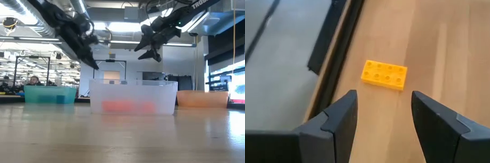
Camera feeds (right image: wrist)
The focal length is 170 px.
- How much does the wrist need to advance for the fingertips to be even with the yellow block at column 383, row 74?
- Approx. 14.7 cm.
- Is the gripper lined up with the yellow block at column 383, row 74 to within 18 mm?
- no
